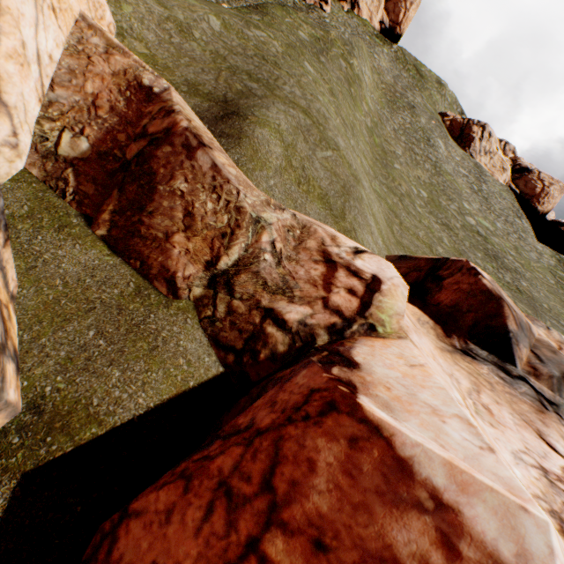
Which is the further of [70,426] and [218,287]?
[218,287]

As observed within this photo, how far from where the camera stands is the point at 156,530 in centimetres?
322

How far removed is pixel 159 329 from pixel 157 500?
2971mm

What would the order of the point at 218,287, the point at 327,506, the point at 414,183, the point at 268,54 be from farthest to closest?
the point at 414,183 > the point at 268,54 > the point at 218,287 > the point at 327,506

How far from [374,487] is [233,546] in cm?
152

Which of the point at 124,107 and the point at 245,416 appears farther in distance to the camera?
the point at 124,107

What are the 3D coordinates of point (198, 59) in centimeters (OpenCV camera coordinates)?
(-378, -1009, 1279)

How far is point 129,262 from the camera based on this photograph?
6.39 metres

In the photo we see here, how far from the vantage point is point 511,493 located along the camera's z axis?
8.94 ft

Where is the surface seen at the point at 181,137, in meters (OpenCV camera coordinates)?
(-2.44, -3.53, 6.88)

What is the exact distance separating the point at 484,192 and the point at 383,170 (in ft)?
74.1

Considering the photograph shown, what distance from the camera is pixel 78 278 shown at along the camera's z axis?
5879 millimetres

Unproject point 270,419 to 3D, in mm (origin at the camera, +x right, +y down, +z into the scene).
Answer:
(-146, 1833, 3748)

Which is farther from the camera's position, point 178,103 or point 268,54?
point 268,54

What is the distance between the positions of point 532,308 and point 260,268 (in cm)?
2226

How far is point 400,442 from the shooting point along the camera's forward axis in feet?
10.0

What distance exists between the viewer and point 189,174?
22.2 feet

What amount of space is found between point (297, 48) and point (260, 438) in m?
25.0

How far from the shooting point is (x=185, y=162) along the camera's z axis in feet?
22.3

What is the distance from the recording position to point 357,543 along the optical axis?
2564mm

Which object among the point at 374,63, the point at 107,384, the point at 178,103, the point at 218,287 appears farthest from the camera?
the point at 374,63

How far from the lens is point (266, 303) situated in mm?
6289

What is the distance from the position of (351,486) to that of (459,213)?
100 feet
